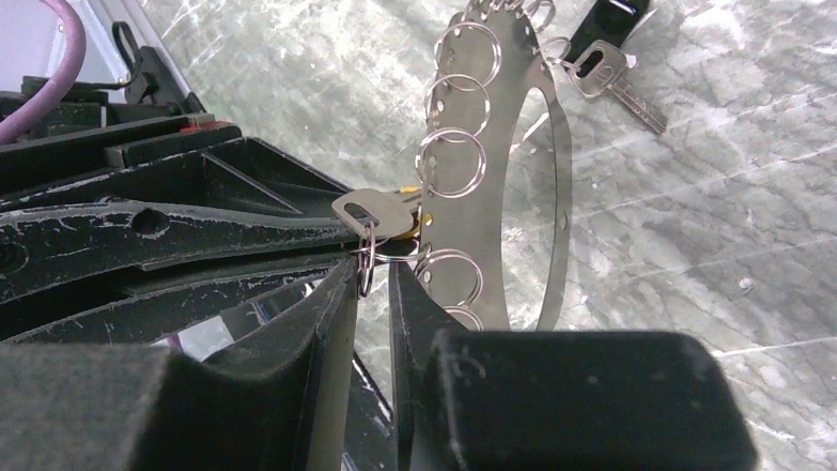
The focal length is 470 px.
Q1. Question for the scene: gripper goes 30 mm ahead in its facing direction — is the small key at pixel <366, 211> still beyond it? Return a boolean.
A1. False

